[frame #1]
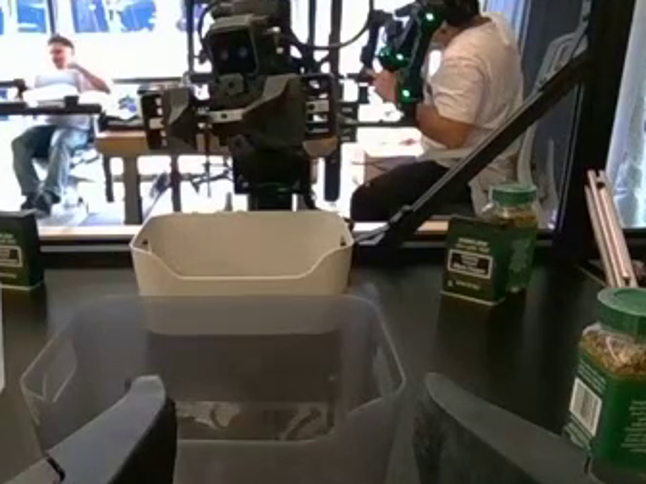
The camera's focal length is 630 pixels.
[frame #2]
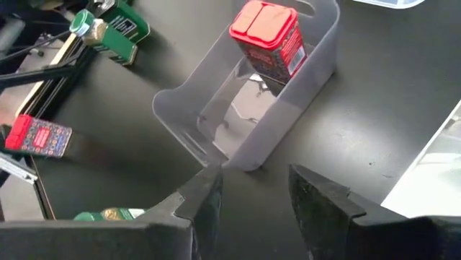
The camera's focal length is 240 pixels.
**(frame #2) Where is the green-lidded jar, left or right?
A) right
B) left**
B

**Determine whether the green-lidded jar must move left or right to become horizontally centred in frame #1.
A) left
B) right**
A

